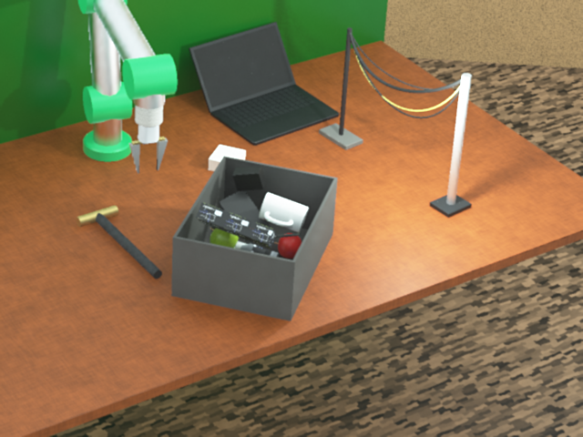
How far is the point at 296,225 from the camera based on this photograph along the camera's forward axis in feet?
13.956

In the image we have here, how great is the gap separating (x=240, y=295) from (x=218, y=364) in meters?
0.221

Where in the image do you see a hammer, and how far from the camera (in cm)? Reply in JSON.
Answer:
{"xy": [118, 237], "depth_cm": 432.6}

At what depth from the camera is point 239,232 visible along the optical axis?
4085 mm

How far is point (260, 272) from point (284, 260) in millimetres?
75

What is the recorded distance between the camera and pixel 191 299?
4.157 metres

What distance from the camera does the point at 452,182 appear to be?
4.519 m

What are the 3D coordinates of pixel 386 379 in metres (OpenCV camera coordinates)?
(0.300, 0.506, 5.437)

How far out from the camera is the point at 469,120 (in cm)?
497.1

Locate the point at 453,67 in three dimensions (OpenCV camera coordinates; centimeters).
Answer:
(67.7, -63.1, 722.5)

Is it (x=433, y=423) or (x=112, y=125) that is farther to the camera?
(x=433, y=423)

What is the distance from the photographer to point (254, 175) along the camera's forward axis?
4.317m

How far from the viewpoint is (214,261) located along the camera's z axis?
4.078 meters

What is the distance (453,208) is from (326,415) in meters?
1.014

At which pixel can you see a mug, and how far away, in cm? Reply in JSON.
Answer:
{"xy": [283, 212], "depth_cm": 425.1}

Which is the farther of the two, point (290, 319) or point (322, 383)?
point (322, 383)

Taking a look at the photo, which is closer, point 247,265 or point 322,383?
point 247,265

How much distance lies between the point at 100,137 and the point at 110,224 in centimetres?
37.7

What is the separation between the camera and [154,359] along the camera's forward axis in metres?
3.956
